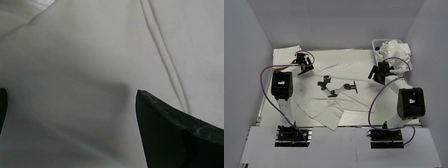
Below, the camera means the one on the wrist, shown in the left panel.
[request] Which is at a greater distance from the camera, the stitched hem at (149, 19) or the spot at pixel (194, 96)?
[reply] It would be the spot at pixel (194, 96).
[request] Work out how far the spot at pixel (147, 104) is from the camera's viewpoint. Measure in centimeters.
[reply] Maybe 12.8 cm.
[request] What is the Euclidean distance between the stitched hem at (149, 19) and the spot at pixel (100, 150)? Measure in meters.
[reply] Roughly 0.100 m.
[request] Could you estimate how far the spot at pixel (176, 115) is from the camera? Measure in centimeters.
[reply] It's 10.5 cm away.
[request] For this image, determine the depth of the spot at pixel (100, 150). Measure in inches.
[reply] Depth: 6.9 in.
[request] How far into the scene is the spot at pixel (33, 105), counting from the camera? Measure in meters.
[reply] The camera is 0.151 m from the spot at pixel (33, 105).
